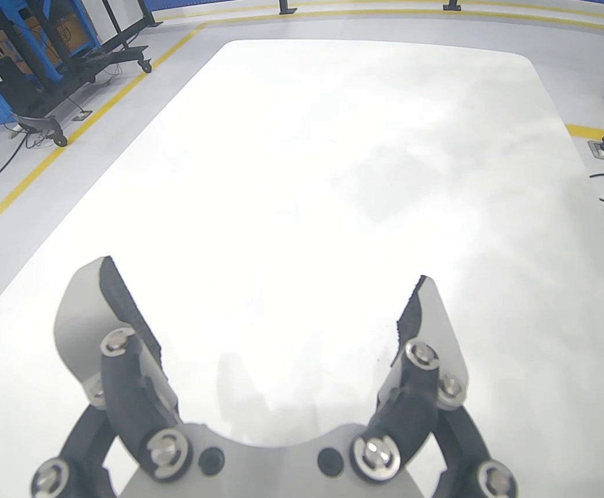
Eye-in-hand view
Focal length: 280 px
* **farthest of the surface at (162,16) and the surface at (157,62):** the surface at (162,16)
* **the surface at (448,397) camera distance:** 0.082 m
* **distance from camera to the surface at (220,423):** 0.183 m
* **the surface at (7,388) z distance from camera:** 0.193 m
